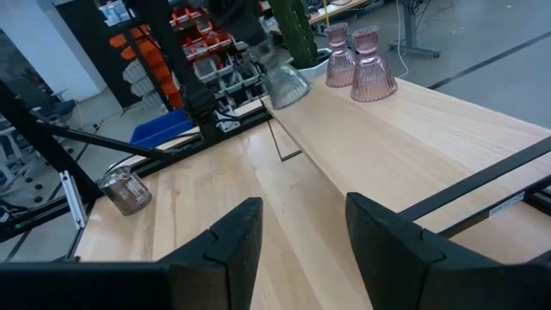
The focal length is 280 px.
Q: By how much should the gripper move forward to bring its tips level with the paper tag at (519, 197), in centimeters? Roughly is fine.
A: 10 cm
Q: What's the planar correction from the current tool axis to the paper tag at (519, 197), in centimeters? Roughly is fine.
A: right: 18 cm, down: 5 cm
